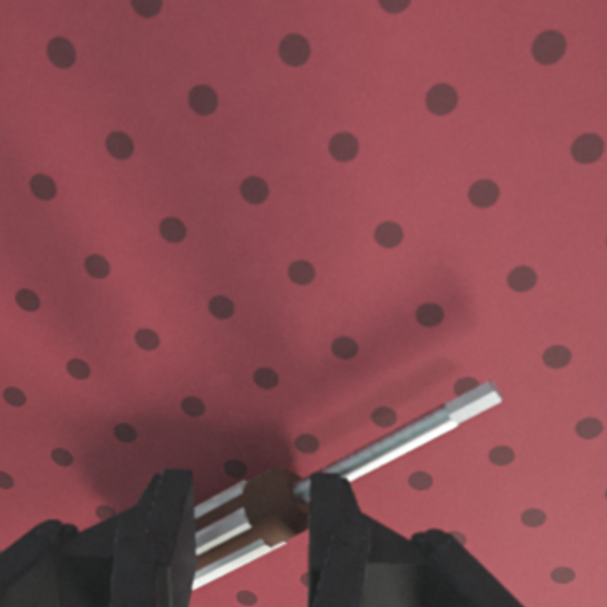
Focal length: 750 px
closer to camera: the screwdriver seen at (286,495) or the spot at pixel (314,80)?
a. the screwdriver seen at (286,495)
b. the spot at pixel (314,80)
b
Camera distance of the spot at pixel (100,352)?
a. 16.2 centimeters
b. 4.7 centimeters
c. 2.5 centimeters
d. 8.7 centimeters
a
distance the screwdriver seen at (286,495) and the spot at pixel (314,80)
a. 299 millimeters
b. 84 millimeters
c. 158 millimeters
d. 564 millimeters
b
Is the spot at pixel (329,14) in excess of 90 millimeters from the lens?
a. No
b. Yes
b
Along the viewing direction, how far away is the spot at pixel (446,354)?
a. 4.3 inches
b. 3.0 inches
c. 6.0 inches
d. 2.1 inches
c
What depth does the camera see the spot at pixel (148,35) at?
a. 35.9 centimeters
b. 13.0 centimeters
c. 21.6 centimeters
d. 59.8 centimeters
b
